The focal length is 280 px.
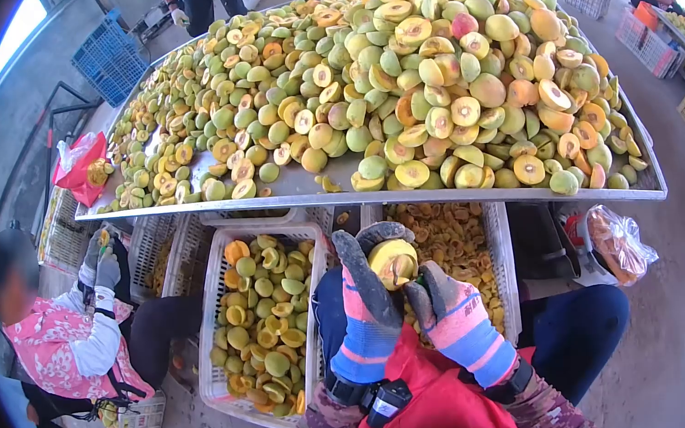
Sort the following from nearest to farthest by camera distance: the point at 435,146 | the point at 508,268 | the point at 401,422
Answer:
1. the point at 401,422
2. the point at 435,146
3. the point at 508,268

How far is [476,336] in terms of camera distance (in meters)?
0.254

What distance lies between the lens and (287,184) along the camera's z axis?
0.653m

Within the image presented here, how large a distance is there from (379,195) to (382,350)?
11.92 inches

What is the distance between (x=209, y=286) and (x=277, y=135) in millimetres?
460

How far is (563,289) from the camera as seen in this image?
28.12 inches

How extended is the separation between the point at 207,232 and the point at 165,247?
286mm

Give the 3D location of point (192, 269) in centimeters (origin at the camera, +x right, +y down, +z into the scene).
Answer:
(-59.1, 20.4, 96.9)

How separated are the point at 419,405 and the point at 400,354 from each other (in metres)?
0.104

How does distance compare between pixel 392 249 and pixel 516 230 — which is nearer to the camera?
pixel 392 249

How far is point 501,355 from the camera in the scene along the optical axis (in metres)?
0.243

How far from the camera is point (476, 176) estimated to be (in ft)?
1.536

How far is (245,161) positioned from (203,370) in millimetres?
587

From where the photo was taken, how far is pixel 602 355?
0.264 metres

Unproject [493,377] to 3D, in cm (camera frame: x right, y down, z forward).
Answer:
(15.5, 17.8, 23.4)

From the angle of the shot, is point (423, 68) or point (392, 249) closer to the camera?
point (392, 249)

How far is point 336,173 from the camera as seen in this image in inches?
24.43

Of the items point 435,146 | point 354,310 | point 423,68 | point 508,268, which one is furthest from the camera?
point 508,268

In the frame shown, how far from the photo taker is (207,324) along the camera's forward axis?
704 mm

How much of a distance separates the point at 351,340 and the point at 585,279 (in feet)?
2.649

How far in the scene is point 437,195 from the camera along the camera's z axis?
47.8 centimetres

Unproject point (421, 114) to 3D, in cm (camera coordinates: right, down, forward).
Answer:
(14.3, -19.0, 49.3)

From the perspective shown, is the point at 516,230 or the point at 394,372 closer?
the point at 394,372
